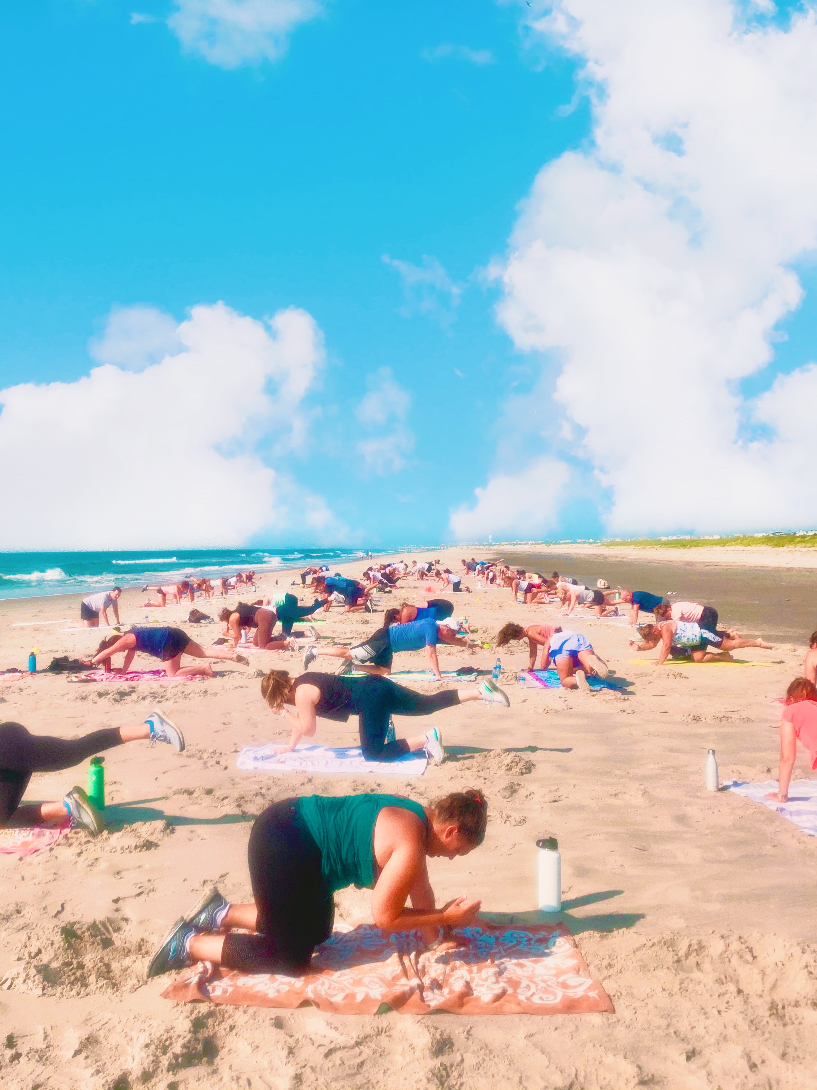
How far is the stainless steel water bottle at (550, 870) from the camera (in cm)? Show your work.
Edges: (547, 837), (549, 912)
Physical size ≈ 31.1 cm
Size in the image = √((549 - 547)² + (912 - 837)²) = 75 px
Focal length ≈ 1090 px
Distance = focal length × physical size / size in the image = 1090 × 31.1 / 75 = 452.0 cm
